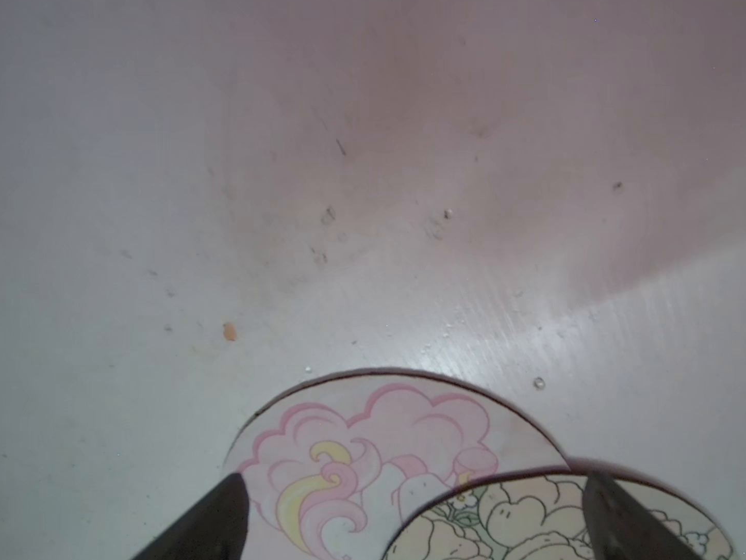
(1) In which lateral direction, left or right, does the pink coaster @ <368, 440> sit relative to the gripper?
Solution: left
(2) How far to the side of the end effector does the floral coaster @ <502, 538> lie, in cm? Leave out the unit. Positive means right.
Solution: +3.8
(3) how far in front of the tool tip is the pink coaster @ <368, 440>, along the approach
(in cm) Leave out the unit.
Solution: 4.9
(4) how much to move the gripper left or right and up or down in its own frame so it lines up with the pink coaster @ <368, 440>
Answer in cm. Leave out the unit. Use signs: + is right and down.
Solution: -2.5, +3.6
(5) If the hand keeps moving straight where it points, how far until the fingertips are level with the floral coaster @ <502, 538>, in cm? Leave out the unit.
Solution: 3.8
